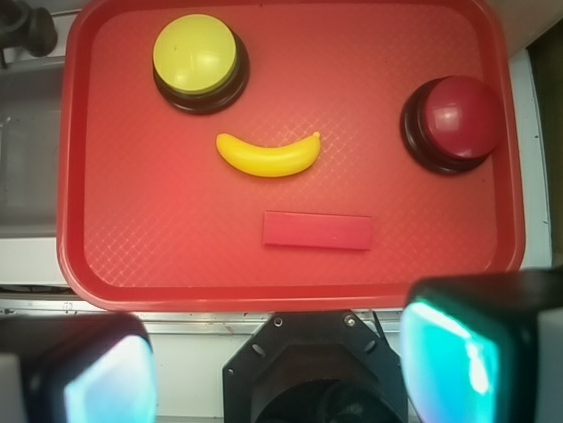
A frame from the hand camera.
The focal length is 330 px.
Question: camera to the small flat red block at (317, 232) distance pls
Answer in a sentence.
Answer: The small flat red block at (317, 232) is at a depth of 28.4 centimeters.

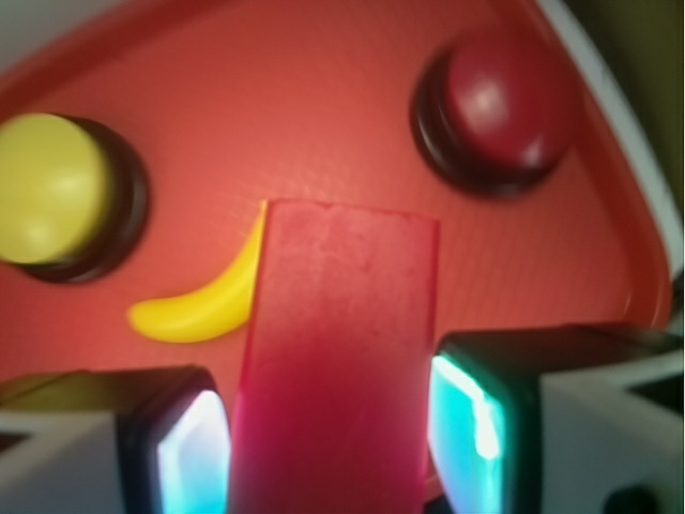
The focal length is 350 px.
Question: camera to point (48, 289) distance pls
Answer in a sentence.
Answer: Point (48, 289) is at a depth of 17.9 centimeters.

